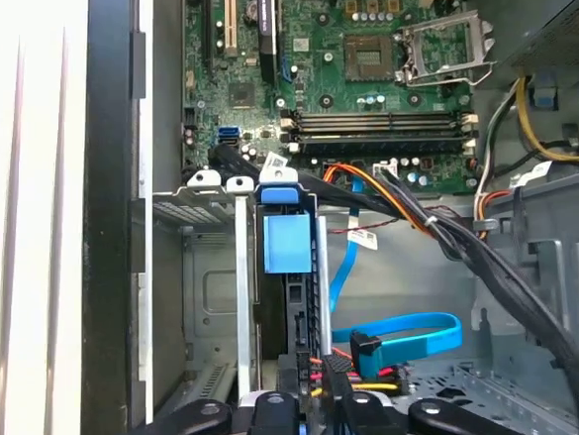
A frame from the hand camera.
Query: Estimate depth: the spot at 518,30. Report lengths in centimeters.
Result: 28.5 cm.
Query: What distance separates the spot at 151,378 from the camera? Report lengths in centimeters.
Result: 16.2 cm.
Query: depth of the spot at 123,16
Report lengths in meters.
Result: 0.171 m.
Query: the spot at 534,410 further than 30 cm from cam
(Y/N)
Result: N.
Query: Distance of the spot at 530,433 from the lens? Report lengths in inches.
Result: 8.2 in.
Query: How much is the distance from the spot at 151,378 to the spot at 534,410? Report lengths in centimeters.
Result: 22.0 cm.
